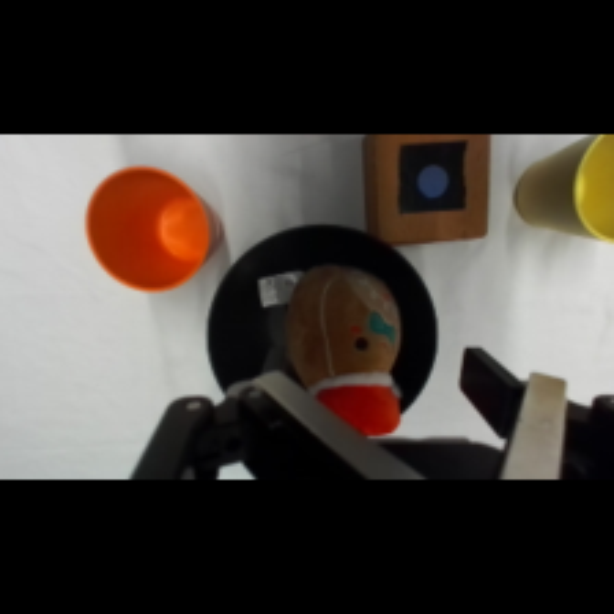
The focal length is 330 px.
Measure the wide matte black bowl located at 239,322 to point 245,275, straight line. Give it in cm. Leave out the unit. 4.4
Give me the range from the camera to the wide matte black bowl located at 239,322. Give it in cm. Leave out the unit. 27.4
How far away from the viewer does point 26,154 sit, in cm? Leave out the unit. 27.6
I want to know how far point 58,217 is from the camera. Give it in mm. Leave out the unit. 288
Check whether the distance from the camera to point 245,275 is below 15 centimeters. no
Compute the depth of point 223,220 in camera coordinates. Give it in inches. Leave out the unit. 11.4
